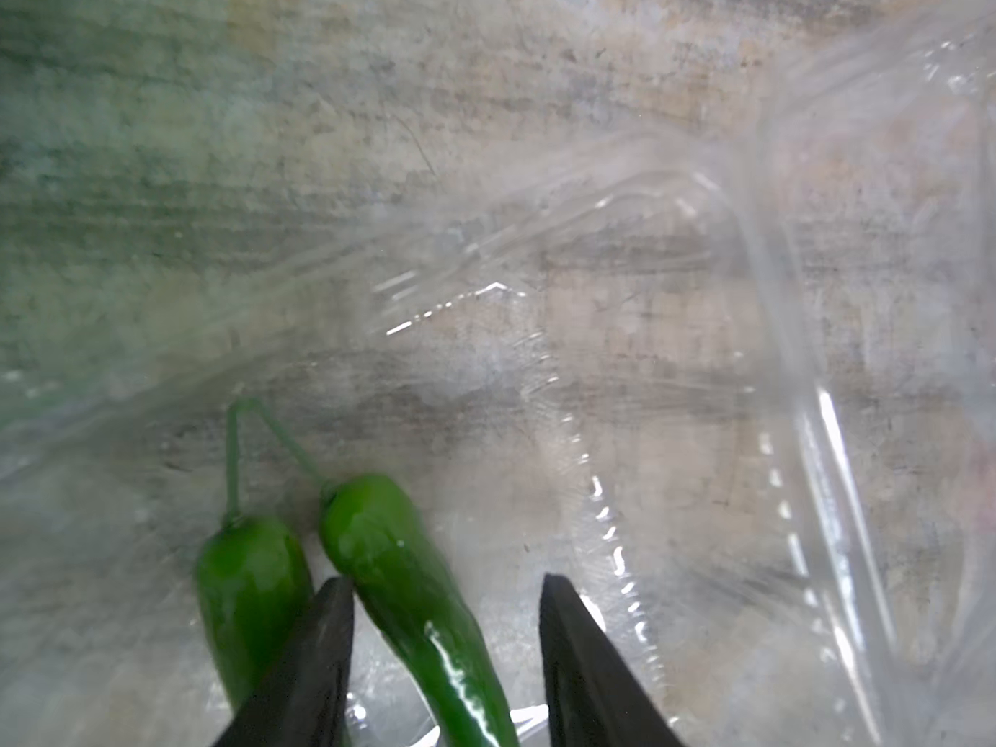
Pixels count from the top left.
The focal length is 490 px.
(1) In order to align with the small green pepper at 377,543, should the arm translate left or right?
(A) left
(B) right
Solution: A
